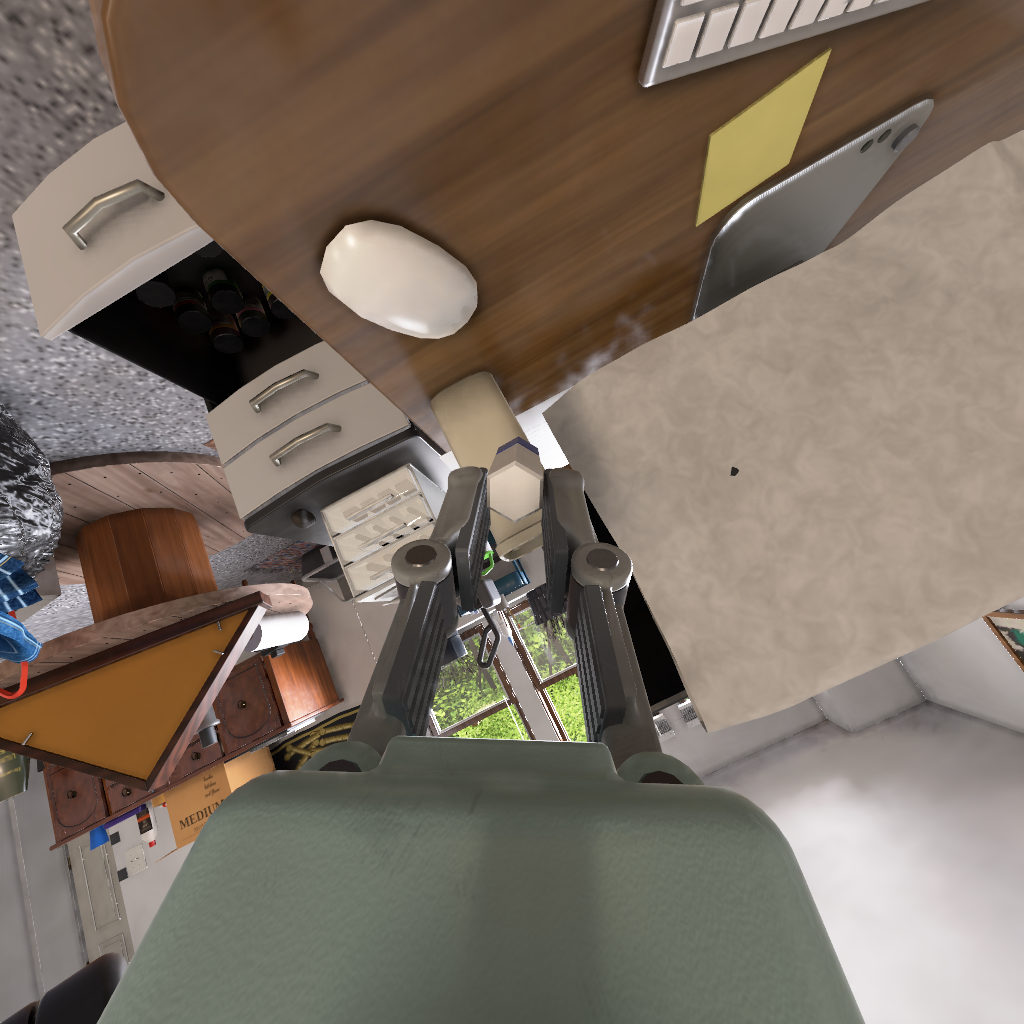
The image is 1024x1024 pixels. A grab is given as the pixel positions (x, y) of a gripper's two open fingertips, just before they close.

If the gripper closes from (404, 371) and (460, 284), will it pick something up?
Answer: No

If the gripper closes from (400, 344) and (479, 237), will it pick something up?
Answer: Yes

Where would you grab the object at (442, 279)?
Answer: [[375, 329], [443, 224]]

